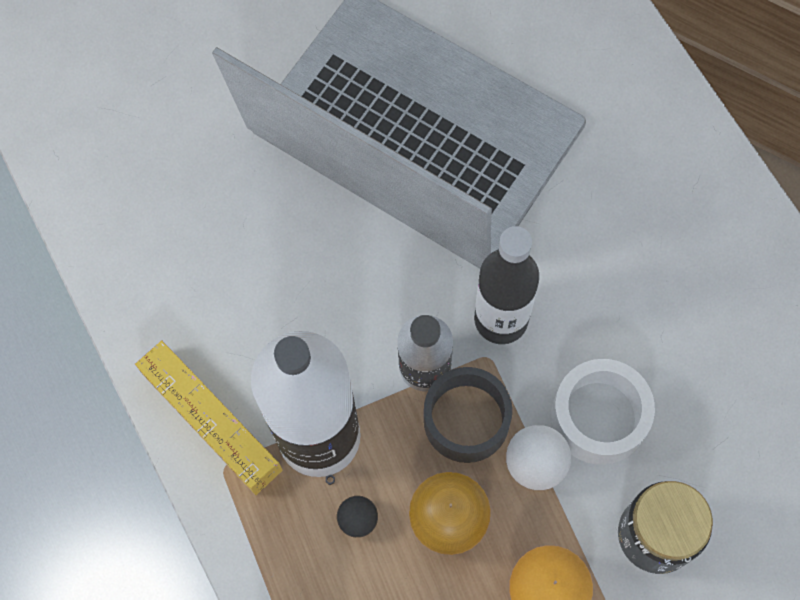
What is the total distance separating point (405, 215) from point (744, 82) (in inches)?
38.70

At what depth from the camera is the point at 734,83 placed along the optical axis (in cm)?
217.4

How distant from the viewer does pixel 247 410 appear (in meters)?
1.394

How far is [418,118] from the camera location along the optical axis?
149.0 centimetres

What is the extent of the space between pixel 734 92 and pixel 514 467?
108.8cm

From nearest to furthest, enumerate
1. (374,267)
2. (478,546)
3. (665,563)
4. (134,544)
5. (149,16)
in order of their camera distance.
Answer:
(665,563), (478,546), (374,267), (149,16), (134,544)

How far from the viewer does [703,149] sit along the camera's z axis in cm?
148.5

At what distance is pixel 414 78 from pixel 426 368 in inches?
14.98

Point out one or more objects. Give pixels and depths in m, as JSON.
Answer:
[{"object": "bottle", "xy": [507, 288], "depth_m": 1.265}, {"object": "laptop", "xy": [416, 119], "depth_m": 1.490}]

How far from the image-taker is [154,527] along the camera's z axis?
1963 mm

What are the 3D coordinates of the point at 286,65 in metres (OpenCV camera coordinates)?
(-0.134, -0.276, 1.529)

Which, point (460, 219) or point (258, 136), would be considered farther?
point (258, 136)

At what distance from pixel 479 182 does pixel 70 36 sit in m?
0.522

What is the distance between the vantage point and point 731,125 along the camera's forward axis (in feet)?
4.903

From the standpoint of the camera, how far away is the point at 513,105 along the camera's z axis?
1.494m

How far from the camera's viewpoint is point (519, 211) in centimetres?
145.1

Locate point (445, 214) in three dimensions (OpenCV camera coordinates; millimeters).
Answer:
(46, -87, 1324)

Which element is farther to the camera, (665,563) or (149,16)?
(149,16)
